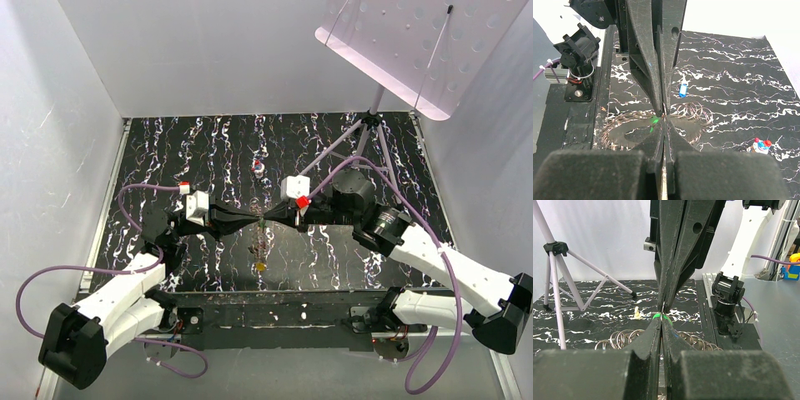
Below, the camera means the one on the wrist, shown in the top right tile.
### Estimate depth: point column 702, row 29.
71 centimetres

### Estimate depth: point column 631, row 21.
14 centimetres

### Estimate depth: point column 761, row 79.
64 centimetres

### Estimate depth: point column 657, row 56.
16 centimetres

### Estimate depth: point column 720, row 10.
67 centimetres

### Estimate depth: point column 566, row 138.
39 centimetres

